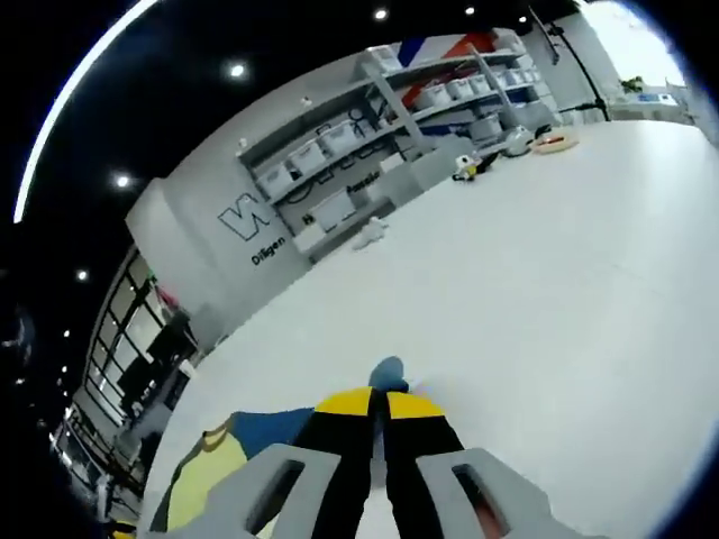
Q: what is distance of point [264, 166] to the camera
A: 218.7 centimeters
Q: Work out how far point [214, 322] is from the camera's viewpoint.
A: 204.3 centimeters
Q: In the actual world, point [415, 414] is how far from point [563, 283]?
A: 24.1 centimeters
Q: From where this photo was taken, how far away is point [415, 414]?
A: 8.3 centimeters
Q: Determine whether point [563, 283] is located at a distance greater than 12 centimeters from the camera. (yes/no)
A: yes
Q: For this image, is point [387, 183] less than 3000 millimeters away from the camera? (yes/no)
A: yes
